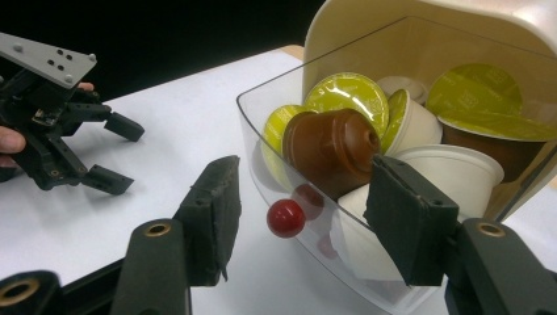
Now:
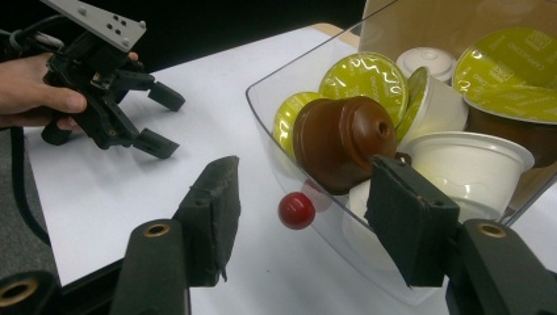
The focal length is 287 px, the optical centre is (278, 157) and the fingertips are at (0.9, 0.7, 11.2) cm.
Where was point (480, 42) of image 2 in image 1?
[448, 73]
